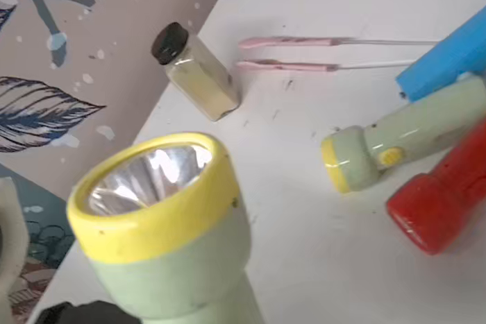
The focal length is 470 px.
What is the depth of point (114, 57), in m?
0.682
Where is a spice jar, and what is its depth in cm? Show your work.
Location: (194, 71)
Edge pixels: (158, 33), (233, 108)
Apparent size = sqrt((233 - 158)^2 + (108 - 33)^2) = 106 px
Real size ≈ 10.9 cm
Depth = focal length * real size / apparent size = 470 * 10.9 / 106 = 48.3 cm
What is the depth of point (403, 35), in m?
0.430
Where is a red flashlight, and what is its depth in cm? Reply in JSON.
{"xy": [434, 200], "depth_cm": 29.4}
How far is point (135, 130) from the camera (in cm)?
72.6
